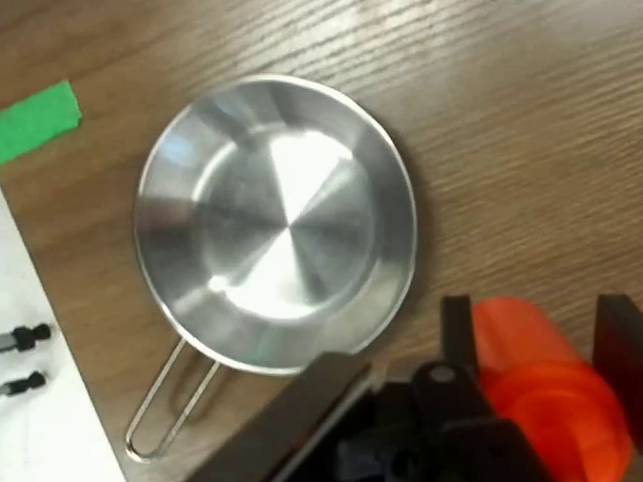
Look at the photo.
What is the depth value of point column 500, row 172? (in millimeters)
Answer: approx. 317 mm
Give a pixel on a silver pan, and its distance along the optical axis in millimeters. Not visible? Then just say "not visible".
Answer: column 279, row 226, 349 mm
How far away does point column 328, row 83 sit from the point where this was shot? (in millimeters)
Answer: approx. 338 mm
